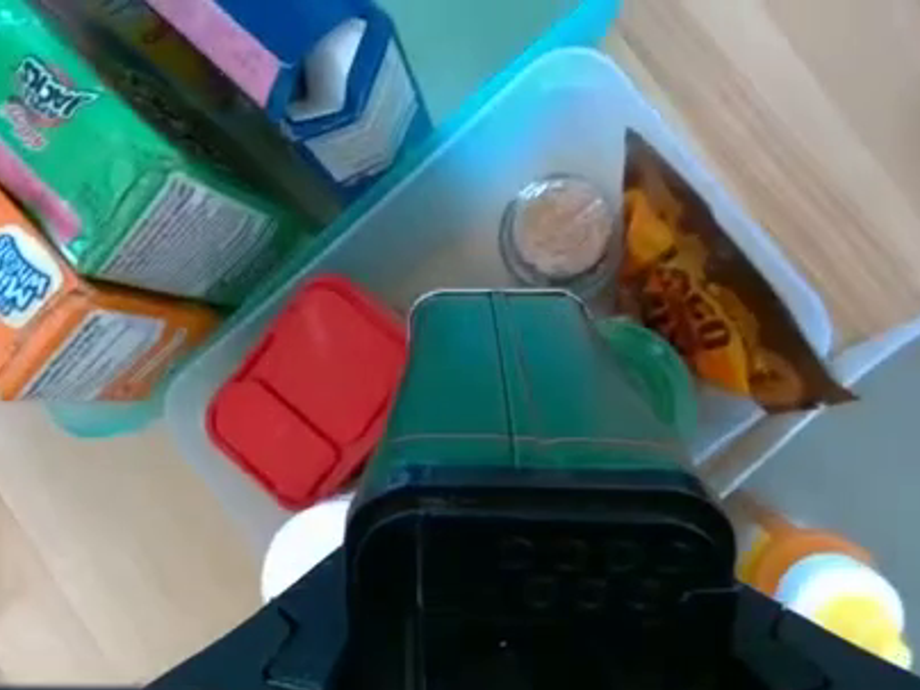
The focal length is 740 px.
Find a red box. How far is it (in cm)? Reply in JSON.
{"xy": [299, 406], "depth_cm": 22.2}
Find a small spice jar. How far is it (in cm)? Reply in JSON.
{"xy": [563, 219], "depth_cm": 23.5}
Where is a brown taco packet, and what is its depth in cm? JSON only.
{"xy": [693, 292], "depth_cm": 20.6}
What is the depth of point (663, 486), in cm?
6.3
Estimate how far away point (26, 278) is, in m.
0.19
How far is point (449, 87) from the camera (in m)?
0.30
